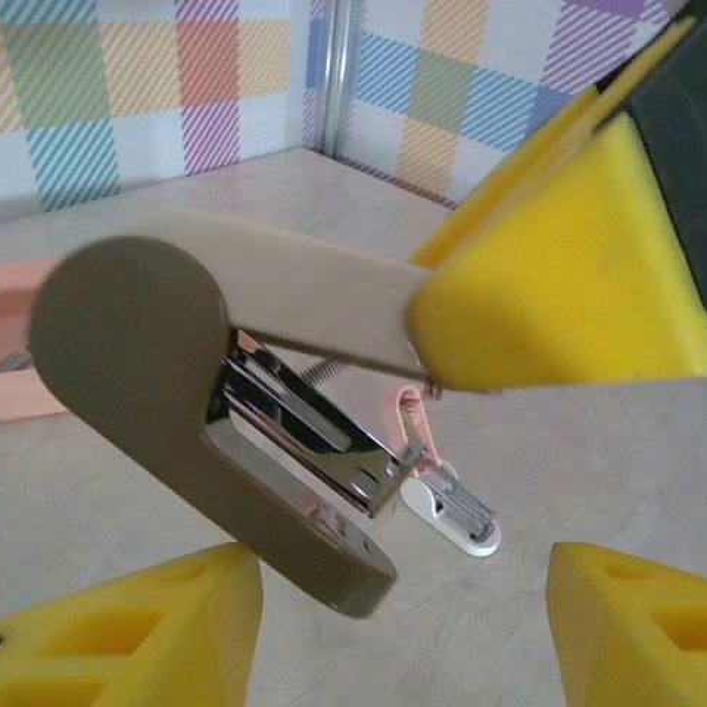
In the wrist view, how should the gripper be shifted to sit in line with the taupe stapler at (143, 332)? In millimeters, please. About 35 mm to the left and 42 mm up.
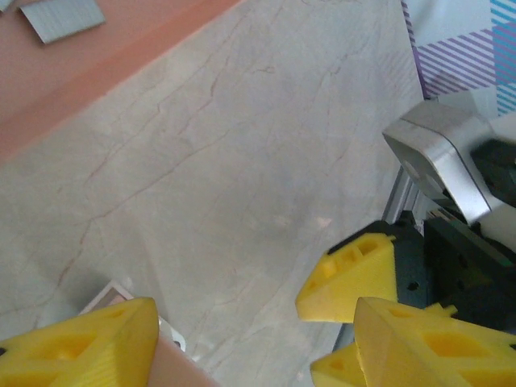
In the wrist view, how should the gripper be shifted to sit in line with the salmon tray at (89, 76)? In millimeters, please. About 68 mm to the left and 59 mm up.
